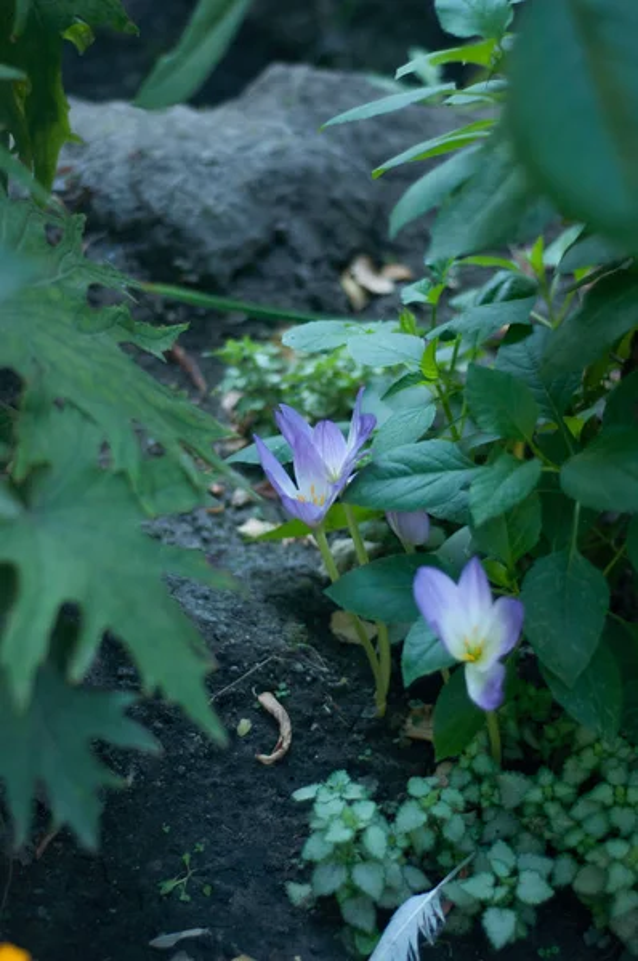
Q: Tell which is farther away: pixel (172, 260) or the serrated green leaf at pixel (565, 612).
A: pixel (172, 260)
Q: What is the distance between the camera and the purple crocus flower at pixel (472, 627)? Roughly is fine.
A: approximately 0.77 meters
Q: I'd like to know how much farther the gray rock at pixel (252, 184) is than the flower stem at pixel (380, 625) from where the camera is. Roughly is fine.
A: approximately 0.41 meters
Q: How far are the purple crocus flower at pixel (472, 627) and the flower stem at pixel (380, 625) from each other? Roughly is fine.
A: approximately 0.11 meters
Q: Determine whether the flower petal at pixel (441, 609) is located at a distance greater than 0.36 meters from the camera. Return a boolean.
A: true
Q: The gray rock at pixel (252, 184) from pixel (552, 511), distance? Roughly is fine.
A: approximately 0.54 meters
